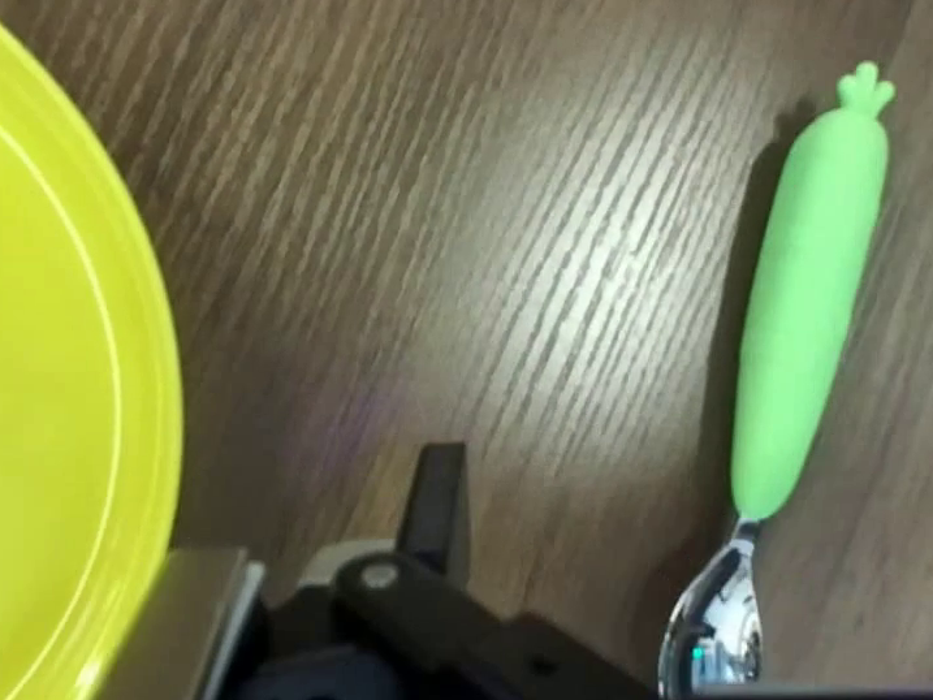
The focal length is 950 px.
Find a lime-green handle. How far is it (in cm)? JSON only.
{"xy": [810, 268], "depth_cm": 20.7}
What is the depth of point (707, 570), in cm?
20.9
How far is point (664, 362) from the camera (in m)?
0.210
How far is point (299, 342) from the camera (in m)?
0.191
